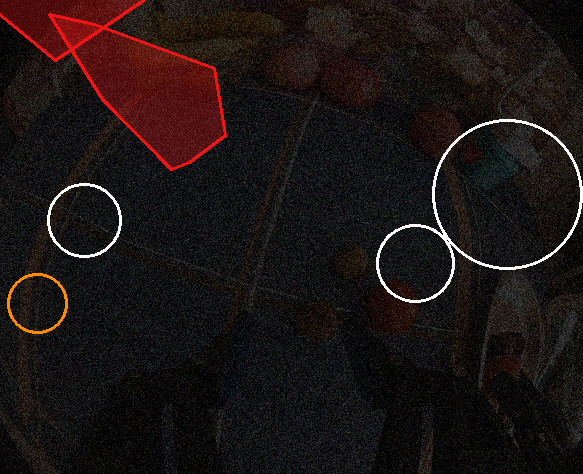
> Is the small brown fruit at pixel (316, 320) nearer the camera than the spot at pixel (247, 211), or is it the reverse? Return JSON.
{"answer": "small brown fruit at pixel (316, 320)"}
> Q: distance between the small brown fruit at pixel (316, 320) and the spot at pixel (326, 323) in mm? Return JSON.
{"answer_mm": 7}
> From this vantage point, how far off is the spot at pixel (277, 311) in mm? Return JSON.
{"answer_mm": 145}
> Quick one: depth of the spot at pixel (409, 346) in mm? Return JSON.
{"answer_mm": 155}
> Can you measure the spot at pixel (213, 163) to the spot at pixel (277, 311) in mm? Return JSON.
{"answer_mm": 131}
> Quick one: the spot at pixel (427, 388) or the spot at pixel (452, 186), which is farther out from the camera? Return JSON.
{"answer": "spot at pixel (452, 186)"}
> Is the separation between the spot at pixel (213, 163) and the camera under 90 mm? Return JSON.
{"answer": false}
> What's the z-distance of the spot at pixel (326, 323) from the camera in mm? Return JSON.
{"answer_mm": 130}
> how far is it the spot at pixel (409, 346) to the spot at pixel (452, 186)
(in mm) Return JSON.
{"answer_mm": 204}
